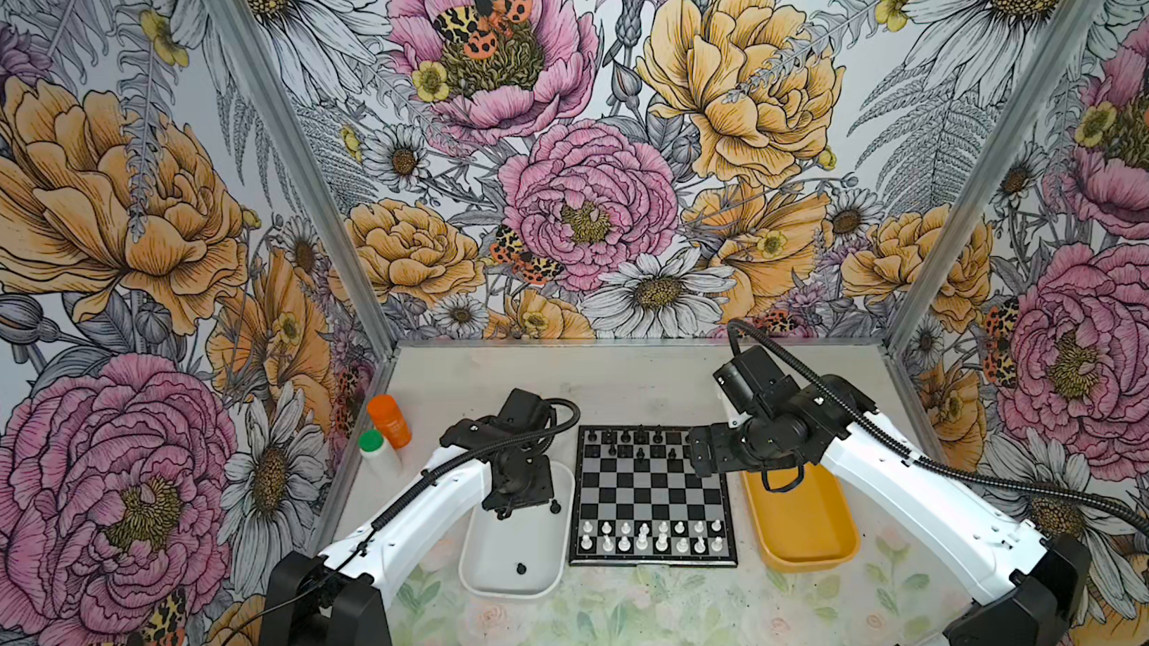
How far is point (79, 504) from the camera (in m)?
0.56
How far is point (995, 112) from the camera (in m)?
0.90
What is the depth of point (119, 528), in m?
0.61
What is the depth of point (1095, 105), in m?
0.76
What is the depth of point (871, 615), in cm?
84.9
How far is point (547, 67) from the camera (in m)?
0.85
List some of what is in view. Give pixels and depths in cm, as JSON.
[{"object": "orange bottle", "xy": [388, 416], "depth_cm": 100.2}, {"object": "black white chess board", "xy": [640, 495], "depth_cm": 97.0}]
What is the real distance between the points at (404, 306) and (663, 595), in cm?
84.5
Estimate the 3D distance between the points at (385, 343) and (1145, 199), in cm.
136.2
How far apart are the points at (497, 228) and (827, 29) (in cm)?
65.3
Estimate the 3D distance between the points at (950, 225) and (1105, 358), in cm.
40.7
